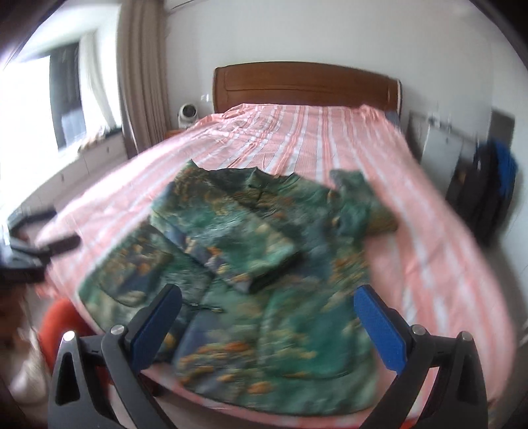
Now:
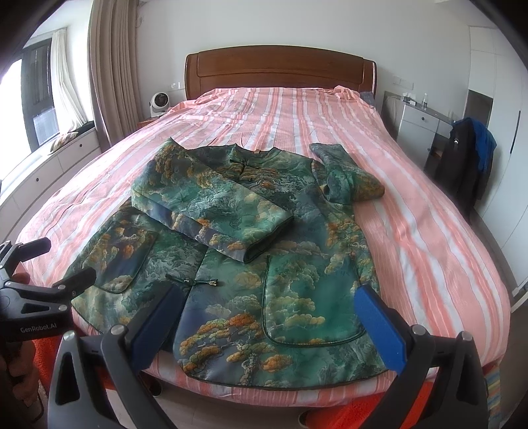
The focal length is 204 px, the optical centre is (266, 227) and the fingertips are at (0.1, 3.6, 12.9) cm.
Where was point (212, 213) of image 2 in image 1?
[224, 242]
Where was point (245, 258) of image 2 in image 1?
[249, 290]
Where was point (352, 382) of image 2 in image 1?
[331, 416]
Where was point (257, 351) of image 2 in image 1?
[247, 376]
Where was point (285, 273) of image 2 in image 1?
[285, 308]
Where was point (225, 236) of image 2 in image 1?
[233, 267]
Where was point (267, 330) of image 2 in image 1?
[260, 358]
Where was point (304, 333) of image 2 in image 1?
[293, 365]
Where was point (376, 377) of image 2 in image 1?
[356, 413]
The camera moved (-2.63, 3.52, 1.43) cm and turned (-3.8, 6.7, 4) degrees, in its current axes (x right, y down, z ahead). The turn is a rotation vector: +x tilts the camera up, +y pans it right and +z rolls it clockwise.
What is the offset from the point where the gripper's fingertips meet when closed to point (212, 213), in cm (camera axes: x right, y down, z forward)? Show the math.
In image 1: (224, 242)
Lens distortion: small
Corrected for the turn = (224, 242) rotated by (3.8, -6.7, -4) degrees = (199, 233)
Parallax in y = 233 - 213 = 20 px
Pixels from centre = 233 - 227 = 6 px
Depth = (focal length × move down - pixels from centre × move ahead) / parallax = (204 × 3.52 - 6 × 1.43) / 20 = (718.08 - 8.58) / 20 = 709.5 / 20 = 35.5 cm
Right of the camera ≈ -9.6 cm
Down from the camera ≈ -2.4 cm
Offset = (right, down, depth) - fingertips = (-9.6, -2.4, 35.5) - (0.1, 3.6, 12.9) = (-9.7, -6.0, 22.6) cm
If I closed now, would that point be between the fingertips? no
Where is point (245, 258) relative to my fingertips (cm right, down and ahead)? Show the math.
In image 1: (249, 290)
Lens distortion: too large to triangulate
Depth ≈ 29.8 cm
Right of the camera ≈ -3.1 cm
Down from the camera ≈ 4.7 cm
Offset = (right, down, depth) - fingertips = (-3.1, 4.7, 29.8) - (0.1, 3.6, 12.9) = (-3.2, 1.1, 16.9) cm
If I closed now, would that point be between the fingertips? no
